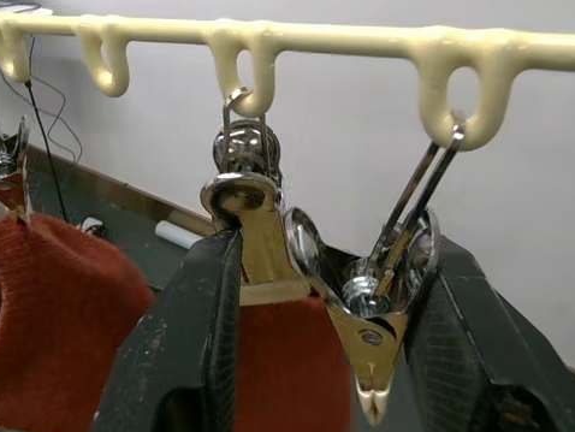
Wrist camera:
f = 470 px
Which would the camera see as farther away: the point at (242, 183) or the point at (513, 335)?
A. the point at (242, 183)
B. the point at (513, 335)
A
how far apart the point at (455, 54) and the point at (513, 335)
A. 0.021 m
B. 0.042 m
B
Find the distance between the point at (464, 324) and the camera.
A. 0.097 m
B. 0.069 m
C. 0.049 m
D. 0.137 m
B
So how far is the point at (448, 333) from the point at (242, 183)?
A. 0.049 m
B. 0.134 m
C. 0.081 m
A
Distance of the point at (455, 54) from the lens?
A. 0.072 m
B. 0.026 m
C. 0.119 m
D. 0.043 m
A
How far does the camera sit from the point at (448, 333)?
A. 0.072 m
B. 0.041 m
A
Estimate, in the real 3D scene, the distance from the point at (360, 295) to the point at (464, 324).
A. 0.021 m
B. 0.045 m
A
